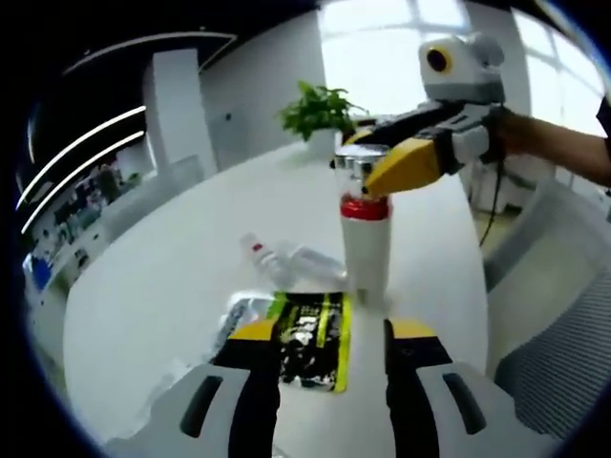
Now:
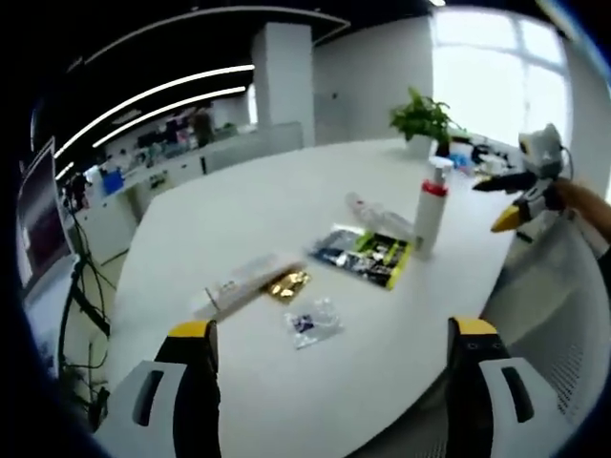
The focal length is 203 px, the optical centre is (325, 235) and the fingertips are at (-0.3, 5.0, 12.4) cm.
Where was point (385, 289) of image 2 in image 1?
[334, 394]
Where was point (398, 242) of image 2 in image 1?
[329, 298]
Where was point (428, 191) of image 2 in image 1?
[356, 216]
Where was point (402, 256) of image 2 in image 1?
[342, 322]
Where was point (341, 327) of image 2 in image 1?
out of view
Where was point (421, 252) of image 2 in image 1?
[369, 305]
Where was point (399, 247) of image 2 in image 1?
[333, 307]
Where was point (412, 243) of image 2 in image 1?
[351, 293]
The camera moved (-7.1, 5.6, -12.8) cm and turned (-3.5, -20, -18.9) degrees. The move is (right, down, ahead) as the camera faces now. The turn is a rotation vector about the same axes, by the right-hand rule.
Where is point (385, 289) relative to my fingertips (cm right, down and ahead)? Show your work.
Same point in image 1: (334, 394)
Lens distortion: too large to triangulate
Depth by eye ~ 27.2 cm
Right of the camera ~ 8.5 cm
Down from the camera ~ 7.7 cm
From the fingertips = (right, down, depth) - fingertips = (8.5, 7.7, 27.2) - (-0.3, 5.0, 12.4) = (8.8, 2.7, 14.8) cm
Between the fingers? no
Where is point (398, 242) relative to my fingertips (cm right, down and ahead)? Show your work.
Same point in image 1: (329, 298)
Lens distortion: small
Without the rotation = (329, 298) rotated by (3.5, 20, 18.9) degrees = (381, 297)
Parallax in y = 297 - 242 = 55 px
Pixels from centre = 297 - 235 = 62 px
Depth = (focal length * move down - pixels from centre * move ahead) / parallax = (203 * 5.6 - 62 * (-12.8)) / 55 = (1136.8 - (-793.6)) / 55 = 1930.4 / 55 = 35.1 cm
Right of the camera ~ 13.2 cm
Down from the camera ~ 1.4 cm
From the fingertips = (right, down, depth) - fingertips = (13.2, 1.4, 35.1) - (-0.3, 5.0, 12.4) = (13.5, -3.6, 22.7) cm
Between the fingers? no
